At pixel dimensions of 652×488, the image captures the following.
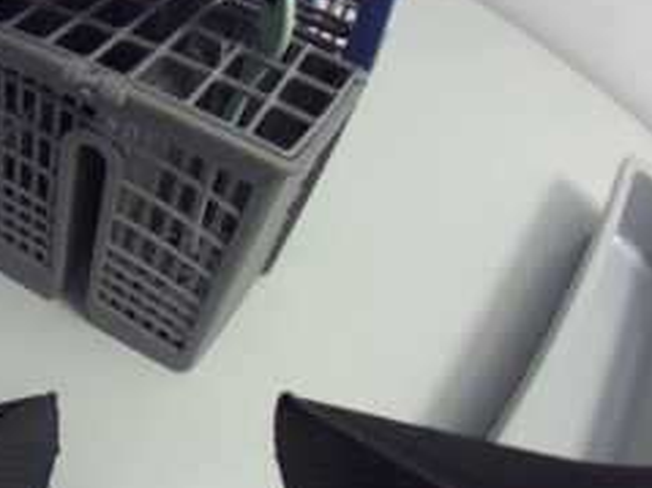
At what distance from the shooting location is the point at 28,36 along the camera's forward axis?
0.149m

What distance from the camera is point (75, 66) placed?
14.7cm

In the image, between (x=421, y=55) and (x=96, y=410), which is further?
(x=421, y=55)

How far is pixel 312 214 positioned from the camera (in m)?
0.327

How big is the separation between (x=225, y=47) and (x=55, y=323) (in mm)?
130

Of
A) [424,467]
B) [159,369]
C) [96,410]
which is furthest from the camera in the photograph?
[159,369]

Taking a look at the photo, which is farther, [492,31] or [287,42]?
[492,31]

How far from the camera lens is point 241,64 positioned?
0.181m

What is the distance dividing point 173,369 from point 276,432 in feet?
0.396

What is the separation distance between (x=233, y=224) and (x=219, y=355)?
0.091 metres

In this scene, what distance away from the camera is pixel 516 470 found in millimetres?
71

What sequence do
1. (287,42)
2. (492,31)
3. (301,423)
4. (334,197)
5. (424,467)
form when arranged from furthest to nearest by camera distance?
(492,31), (334,197), (287,42), (301,423), (424,467)

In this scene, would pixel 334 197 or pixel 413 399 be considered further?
pixel 334 197

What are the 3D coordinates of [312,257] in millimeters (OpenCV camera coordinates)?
(-7, 7, 307)

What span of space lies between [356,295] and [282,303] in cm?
4.0

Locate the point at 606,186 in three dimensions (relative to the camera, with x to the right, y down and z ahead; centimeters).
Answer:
(24.2, -4.7, 48.9)

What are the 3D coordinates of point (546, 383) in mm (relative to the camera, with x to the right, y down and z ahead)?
(96, 57, 249)

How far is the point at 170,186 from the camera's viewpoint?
17.5 centimetres

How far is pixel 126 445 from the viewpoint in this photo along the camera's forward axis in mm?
210

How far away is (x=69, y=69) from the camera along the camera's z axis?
147 mm

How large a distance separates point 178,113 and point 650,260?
39.8cm

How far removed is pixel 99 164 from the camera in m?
0.190

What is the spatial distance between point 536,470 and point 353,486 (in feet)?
0.093
